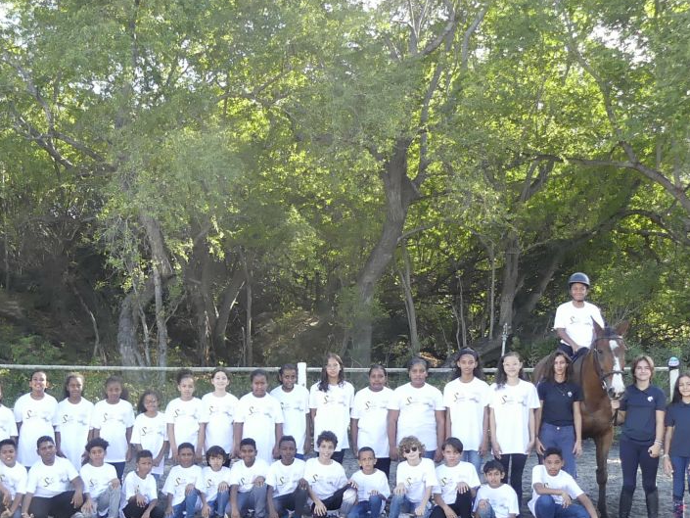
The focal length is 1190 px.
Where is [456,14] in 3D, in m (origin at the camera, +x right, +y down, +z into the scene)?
(2.14, -4.81, 24.61)

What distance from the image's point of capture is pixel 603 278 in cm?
2823

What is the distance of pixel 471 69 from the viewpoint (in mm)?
24238

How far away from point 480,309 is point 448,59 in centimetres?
887

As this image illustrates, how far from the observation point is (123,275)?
2401 centimetres

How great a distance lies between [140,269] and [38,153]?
416 cm

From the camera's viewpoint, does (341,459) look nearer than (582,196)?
Yes

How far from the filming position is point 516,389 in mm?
10981

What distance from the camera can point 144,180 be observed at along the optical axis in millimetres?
19624

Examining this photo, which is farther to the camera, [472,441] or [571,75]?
[571,75]

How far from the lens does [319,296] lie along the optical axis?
94.4 ft

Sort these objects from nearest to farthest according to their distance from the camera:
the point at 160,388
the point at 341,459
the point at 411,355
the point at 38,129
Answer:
the point at 341,459
the point at 160,388
the point at 38,129
the point at 411,355

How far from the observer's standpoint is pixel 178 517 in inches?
418

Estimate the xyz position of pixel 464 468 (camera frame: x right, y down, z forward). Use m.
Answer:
(1.05, 1.87, 10.74)

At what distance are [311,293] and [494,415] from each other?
18001mm

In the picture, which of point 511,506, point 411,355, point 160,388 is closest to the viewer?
point 511,506

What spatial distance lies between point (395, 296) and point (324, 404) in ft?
62.7

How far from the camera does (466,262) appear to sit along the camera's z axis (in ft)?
102

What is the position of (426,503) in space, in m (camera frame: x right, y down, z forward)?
(0.71, 2.16, 10.59)

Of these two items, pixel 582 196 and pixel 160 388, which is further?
pixel 582 196

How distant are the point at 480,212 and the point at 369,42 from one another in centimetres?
462

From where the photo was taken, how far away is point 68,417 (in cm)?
1103

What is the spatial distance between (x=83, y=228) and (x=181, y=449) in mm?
16645
